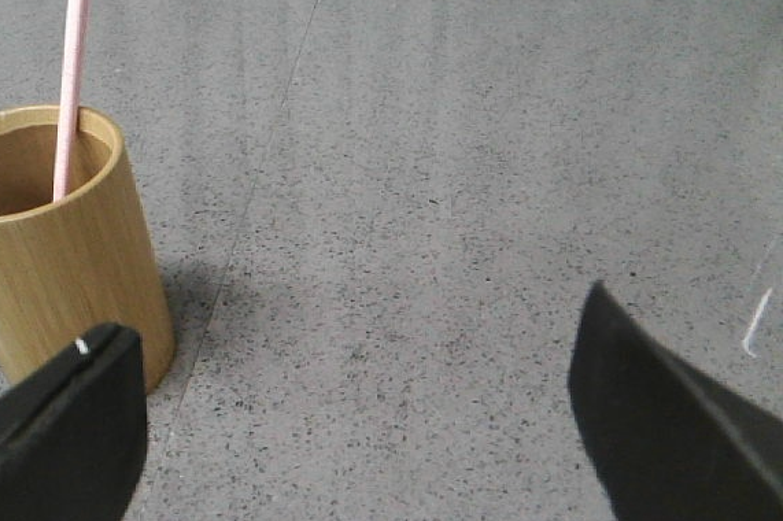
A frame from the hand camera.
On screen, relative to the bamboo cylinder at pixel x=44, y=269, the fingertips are lower.
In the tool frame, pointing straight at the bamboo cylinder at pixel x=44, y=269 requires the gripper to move down.
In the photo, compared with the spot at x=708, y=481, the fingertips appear higher.
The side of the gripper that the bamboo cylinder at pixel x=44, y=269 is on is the left.
